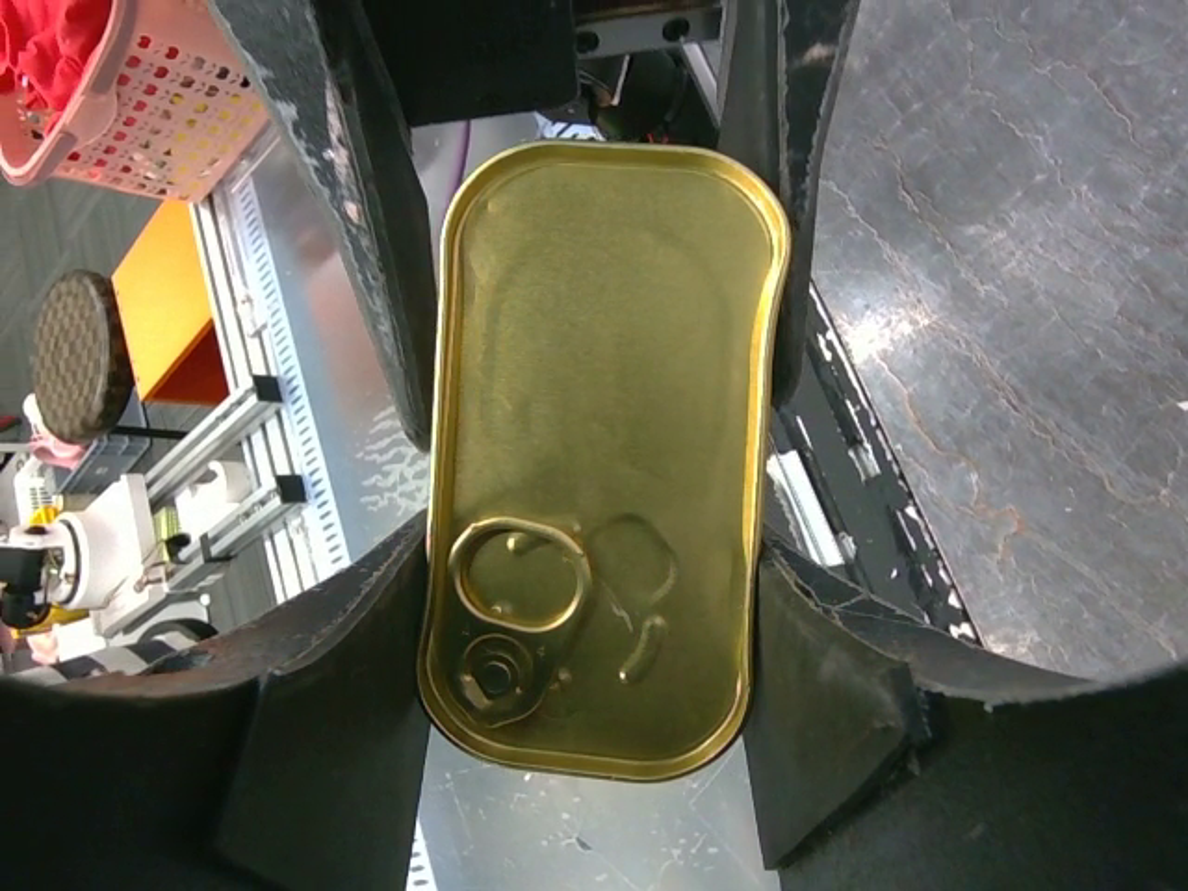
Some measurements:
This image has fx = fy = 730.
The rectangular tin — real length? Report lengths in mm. It measures roughly 99 mm.
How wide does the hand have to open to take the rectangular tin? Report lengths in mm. Something like 52 mm.
